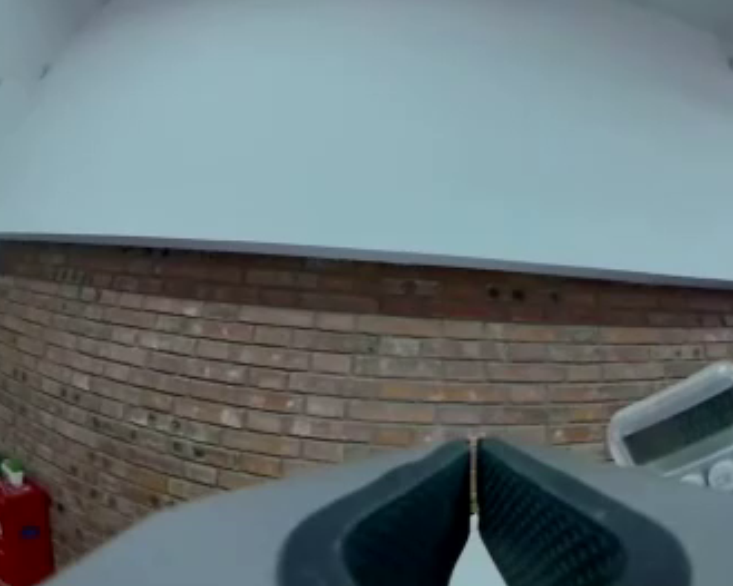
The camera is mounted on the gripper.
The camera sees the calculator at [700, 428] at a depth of 4.4 inches.
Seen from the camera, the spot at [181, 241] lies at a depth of 38.0 inches.
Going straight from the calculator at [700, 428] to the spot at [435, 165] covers 34.8 inches.
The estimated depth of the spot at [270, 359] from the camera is 37.7 inches.
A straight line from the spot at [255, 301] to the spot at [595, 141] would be 45.9 inches long.
